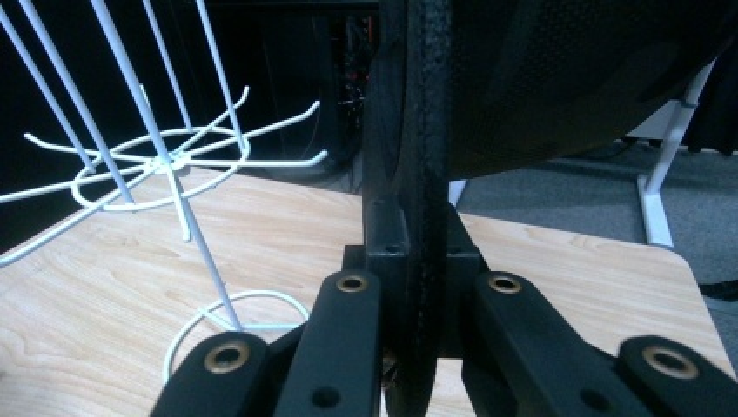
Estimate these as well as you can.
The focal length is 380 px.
Operator: What's the 3D distance the spot at [462, 390] to the spot at [65, 327]?
A) 24.9 centimeters
B) 40.0 centimeters
Robot: B
Operator: Which is nearer in depth, the spot at [335, 193] or the spot at [65, 327]?
A) the spot at [335, 193]
B) the spot at [65, 327]
Robot: B
Operator: Estimate how far from the lens the spot at [291, 42] is.
A) 158.3 centimeters
B) 105.8 centimeters
Robot: A
Operator: How far away from the viewer does the spot at [462, 390] sit?
A) 54.9 centimeters
B) 31.3 centimeters
C) 17.9 centimeters
D) 96.3 centimeters
Robot: B
Operator: Find which of the light wooden tabletop at [96, 287] and the spot at [467, 313] lies farther from the camera.
A) the light wooden tabletop at [96, 287]
B) the spot at [467, 313]
Robot: A
Operator: Quick one: depth of the spot at [340, 325]?
A) 21.3 centimeters
B) 11.5 centimeters
C) 6.2 centimeters
Robot: C
Operator: what depth is the spot at [395, 313] at
A) 2.0 centimeters
B) 4.0 centimeters
C) 1.0 centimeters
D) 8.1 centimeters
Robot: D
